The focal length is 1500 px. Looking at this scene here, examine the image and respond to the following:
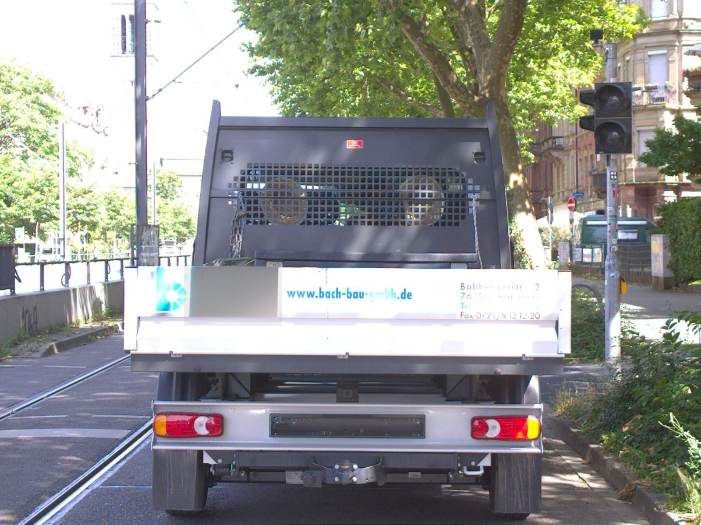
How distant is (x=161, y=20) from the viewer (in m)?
34.3

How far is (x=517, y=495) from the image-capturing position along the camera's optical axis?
299 inches

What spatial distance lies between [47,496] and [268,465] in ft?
7.38

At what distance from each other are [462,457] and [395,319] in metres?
0.88

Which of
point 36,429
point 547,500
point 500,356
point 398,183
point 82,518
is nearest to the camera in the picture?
point 500,356

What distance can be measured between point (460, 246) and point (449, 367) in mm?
2475

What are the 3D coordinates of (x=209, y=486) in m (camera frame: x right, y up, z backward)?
(-0.73, -1.16, -7.81)

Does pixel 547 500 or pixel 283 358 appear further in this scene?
pixel 547 500

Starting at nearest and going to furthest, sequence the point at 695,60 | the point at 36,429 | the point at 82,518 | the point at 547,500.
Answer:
the point at 547,500, the point at 82,518, the point at 36,429, the point at 695,60

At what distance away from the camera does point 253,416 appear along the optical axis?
722 centimetres

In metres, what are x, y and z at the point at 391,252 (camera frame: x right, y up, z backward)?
(0.25, 0.06, -9.22)

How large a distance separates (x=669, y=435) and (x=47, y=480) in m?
4.03

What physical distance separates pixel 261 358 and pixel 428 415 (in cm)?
149

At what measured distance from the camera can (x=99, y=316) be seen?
86.0 ft

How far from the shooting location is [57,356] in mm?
20008

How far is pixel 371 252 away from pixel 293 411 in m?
1.48

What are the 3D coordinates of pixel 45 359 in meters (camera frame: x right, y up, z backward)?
(-3.97, -1.26, -19.59)

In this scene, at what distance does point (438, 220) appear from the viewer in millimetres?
9264

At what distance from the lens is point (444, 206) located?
9.26m

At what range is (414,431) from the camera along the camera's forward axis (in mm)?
7263

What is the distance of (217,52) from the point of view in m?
34.2

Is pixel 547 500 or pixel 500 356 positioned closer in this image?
pixel 500 356

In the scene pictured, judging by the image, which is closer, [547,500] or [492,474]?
[492,474]
